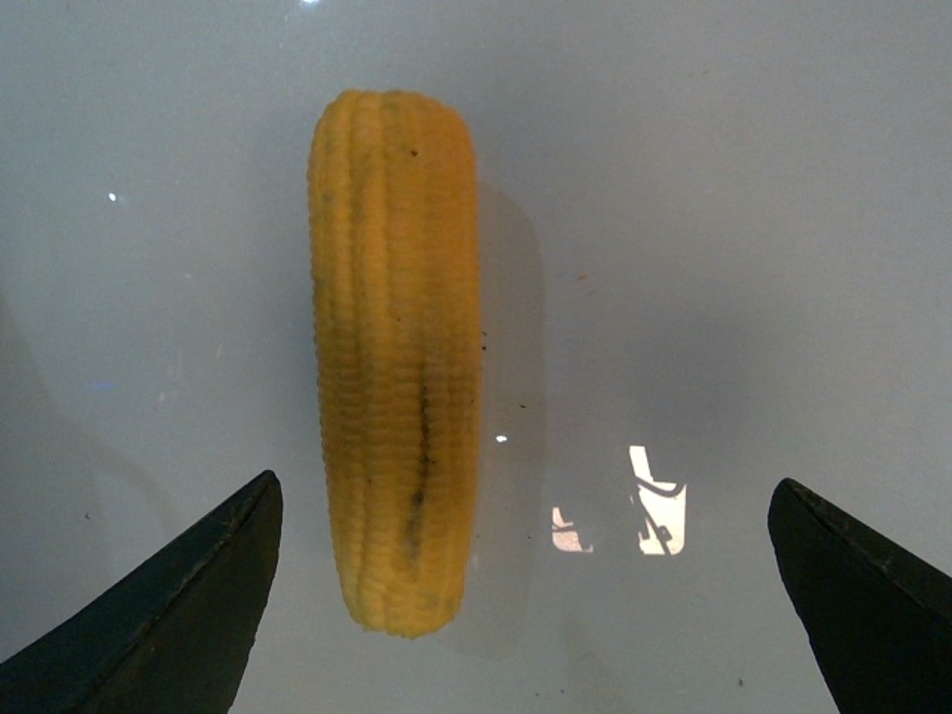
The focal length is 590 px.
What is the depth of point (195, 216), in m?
0.21
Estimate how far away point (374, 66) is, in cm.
20.3
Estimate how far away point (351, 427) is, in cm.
15.7
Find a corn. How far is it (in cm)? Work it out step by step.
Position in the image: (391, 171)
Endpoints: (390, 93), (405, 635)
Size in pixels = sqrt((405 - 390)^2 + (635 - 93)^2) = 542 px
Actual size ≈ 15.0 cm
Distance from the camera = focal length * actual size / size in pixels = 590 * 15.0 / 542 = 16.3 cm
